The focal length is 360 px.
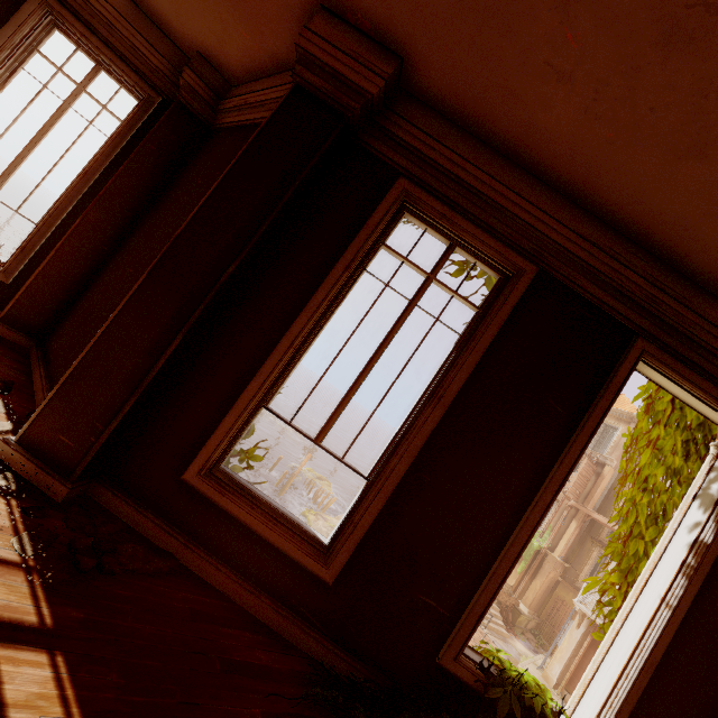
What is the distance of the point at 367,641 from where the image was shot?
256 centimetres

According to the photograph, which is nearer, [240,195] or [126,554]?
[126,554]

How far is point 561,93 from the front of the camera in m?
2.16

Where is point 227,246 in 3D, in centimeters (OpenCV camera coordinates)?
(-94, -80, 255)

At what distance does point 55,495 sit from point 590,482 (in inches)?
1295

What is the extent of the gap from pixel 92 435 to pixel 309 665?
6.94ft

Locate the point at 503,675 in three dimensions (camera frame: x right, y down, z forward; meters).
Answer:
(1.01, 2.23, 2.53)

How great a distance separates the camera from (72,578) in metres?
1.91

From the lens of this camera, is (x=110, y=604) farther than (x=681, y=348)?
No

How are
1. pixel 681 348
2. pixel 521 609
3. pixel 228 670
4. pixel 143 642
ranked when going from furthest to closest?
1. pixel 521 609
2. pixel 681 348
3. pixel 228 670
4. pixel 143 642

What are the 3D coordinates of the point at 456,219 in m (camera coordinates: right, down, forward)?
(0.76, -1.10, 2.82)

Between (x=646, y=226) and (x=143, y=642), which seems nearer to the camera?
(x=143, y=642)

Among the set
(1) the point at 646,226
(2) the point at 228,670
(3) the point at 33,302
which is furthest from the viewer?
(3) the point at 33,302

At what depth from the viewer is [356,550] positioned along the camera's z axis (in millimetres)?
2611

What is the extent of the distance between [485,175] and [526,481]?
236 cm

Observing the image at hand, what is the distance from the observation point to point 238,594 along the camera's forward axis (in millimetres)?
2512

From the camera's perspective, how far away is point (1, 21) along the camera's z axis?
146 inches

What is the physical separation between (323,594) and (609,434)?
33.2 meters

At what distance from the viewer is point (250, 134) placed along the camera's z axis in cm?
354

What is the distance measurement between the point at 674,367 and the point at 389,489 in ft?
7.80

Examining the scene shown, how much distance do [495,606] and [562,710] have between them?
86.9 ft

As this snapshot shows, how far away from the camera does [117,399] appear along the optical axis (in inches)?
95.8

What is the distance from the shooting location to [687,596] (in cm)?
260
